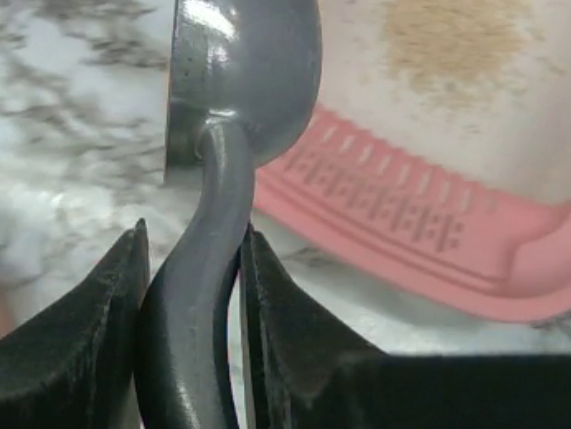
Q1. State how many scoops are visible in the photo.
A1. One

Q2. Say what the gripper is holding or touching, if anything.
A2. The gripper is holding the handle of a grey scoop.

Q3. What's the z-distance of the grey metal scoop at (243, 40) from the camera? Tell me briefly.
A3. The grey metal scoop at (243, 40) lies at roughly 6.0 inches from the camera.

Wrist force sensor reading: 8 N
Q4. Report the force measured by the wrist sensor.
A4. 8 N

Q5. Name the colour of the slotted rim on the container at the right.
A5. Pink

